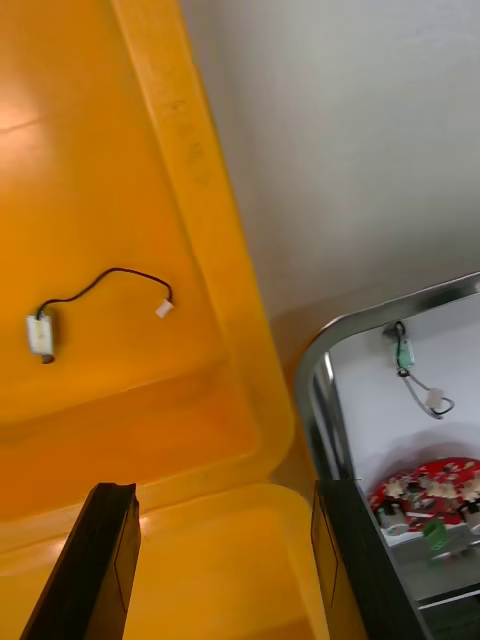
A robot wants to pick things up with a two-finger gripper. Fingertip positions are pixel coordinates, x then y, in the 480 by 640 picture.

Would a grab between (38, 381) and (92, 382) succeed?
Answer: No

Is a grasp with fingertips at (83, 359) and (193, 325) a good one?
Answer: No

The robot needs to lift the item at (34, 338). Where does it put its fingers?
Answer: [[11, 335], [79, 333]]

